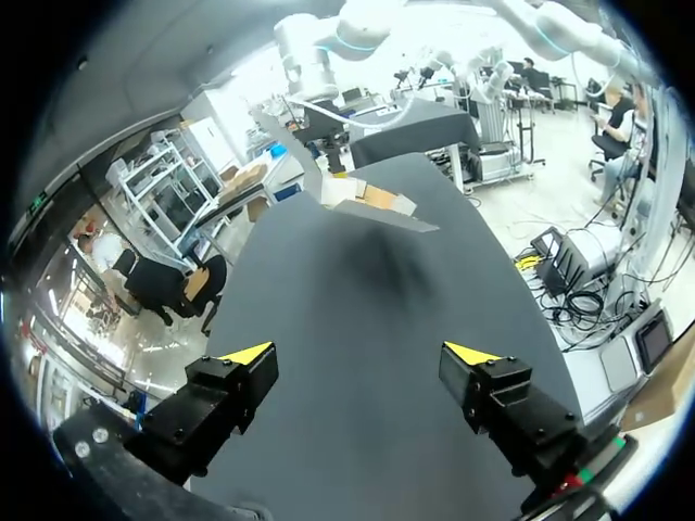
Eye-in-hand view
Which is nearest the camera out of point (161, 277) and point (489, 352)? Tell me briefly.
Point (489, 352) is nearer the lens.
So how far is point (253, 130) from point (161, 277)? Tell me briefly.
The distance is about 369.6 cm.
I'd like to know the distance between point (343, 416) and point (468, 140). Tell me briefly.
About 142.9 cm apart.
depth of point (468, 140) relative to point (343, 416), how much more
Tell me briefly.
About 80.6 cm.
Which one is closer to the lens, point (253, 130) or point (481, 230), in this image? Tell me briefly.
Point (481, 230), I think.
How far from the camera would you say point (457, 112) is? Tell me briefly.
99.6 cm, roughly.
